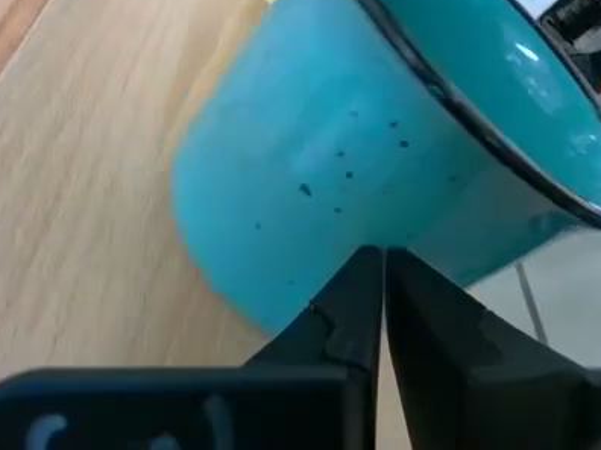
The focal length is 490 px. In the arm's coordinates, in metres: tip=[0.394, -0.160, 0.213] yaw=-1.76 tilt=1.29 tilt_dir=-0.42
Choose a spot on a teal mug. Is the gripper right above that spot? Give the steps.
Teal mug: at (419, 102)
Going straight down, the gripper lands at: (193, 410)
Gap right in the picture ~ -0.018 m (as if seen from straight overhead; perspective puts the point's pixel right of the landing spot)
Gap up in the picture ~ 0.012 m
Picture right, in the arm's axes = (cos(yaw), sin(yaw)) = (cos(-1.76), sin(-1.76)) = (-0.188, -0.982)
Picture up, in the arm's axes = (-sin(yaw), cos(yaw)) = (0.982, -0.188)
Move = gap right * picture right + gap up * picture up = -0.018 * (-0.188, -0.982) + 0.012 * (0.982, -0.188) = (0.015, 0.015) m
Goal = tip + move = (0.394, -0.160) + (0.015, 0.015) = (0.409, -0.145) m
Length of the move = sqrt(0.015**2 + 0.015**2) = 0.021 m
Lined up (within 0.02 m)? 0.021 >= 0.02, so no
